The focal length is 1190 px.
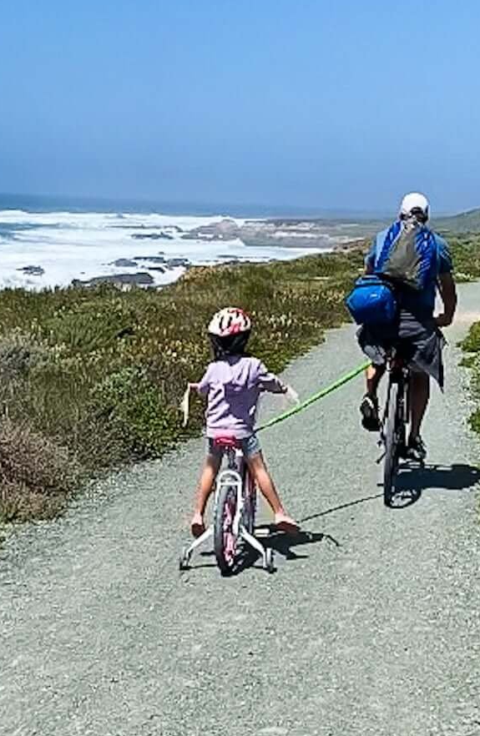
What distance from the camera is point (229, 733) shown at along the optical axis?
5.30 m

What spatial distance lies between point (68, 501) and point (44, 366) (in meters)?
4.31

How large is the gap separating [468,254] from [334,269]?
498 inches

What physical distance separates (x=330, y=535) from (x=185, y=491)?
1.89 meters

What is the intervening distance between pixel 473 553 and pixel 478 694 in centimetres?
225

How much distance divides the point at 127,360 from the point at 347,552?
6.57 m

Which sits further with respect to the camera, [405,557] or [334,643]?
[405,557]

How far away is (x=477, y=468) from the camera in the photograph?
34.1ft

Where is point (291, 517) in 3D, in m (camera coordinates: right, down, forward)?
(0.38, 1.09, 8.74)

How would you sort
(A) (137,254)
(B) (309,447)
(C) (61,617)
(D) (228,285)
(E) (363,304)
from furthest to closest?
1. (A) (137,254)
2. (D) (228,285)
3. (B) (309,447)
4. (E) (363,304)
5. (C) (61,617)

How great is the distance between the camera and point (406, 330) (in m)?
8.84

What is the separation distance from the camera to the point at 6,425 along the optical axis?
32.5 feet

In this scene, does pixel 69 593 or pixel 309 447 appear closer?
pixel 69 593

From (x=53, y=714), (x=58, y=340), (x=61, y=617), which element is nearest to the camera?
(x=53, y=714)

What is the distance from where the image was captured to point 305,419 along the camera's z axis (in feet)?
42.5

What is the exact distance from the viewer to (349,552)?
310 inches

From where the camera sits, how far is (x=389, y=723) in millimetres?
5366

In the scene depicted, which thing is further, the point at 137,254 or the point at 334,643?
the point at 137,254

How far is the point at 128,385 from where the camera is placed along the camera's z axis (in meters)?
12.2

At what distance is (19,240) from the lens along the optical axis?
3009 inches

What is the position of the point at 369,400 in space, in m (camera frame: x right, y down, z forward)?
(1.02, 0.26, 9.36)

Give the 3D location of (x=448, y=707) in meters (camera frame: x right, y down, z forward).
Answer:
(0.96, 1.56, 5.55)

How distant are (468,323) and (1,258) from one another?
134 ft
